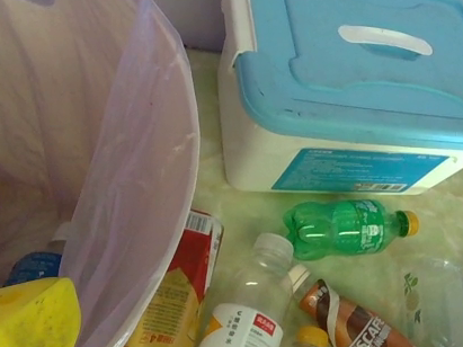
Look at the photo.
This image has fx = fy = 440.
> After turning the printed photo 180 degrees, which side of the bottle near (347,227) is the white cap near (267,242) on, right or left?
Right.
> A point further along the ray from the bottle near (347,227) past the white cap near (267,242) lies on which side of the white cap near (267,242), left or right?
Left.
